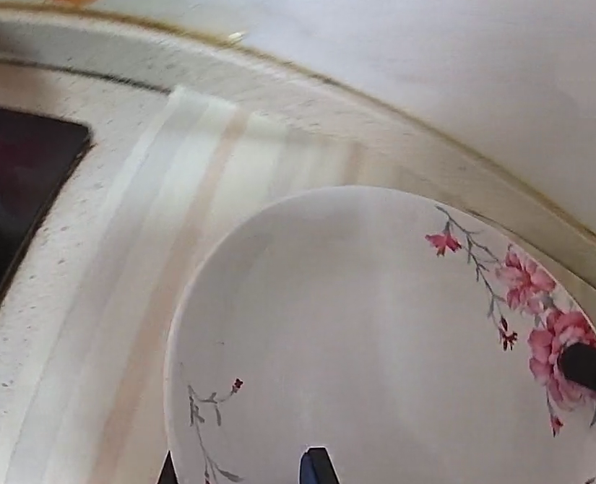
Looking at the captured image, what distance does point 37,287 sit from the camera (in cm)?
21.4

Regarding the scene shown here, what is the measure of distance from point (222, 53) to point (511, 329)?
0.881 ft

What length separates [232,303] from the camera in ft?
0.397

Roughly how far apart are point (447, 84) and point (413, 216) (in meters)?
0.210

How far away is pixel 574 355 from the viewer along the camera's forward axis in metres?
0.152

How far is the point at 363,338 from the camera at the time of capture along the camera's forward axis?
0.488 ft

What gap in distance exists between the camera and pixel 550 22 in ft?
0.816

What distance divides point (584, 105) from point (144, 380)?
1.218 ft

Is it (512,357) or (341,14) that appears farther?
(341,14)

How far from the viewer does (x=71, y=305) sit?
0.216 m

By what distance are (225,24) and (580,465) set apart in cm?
34.2

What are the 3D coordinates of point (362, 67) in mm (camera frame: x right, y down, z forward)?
(51, -136, 322)

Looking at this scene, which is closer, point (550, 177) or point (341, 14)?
point (341, 14)

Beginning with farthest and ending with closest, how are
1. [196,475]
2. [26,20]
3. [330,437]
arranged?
1. [26,20]
2. [330,437]
3. [196,475]

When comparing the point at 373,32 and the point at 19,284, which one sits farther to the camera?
the point at 373,32

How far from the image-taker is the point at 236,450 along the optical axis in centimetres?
10.6

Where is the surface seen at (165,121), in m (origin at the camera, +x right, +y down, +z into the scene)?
(-0.092, -0.090, 0.305)

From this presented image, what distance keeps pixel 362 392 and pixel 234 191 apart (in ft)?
0.601

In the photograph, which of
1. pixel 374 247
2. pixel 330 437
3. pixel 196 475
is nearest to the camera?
pixel 196 475

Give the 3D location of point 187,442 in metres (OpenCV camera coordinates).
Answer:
(-0.026, 0.047, 0.095)

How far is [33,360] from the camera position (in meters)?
0.193

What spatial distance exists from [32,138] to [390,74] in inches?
10.25

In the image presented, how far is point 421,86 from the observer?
0.325 meters
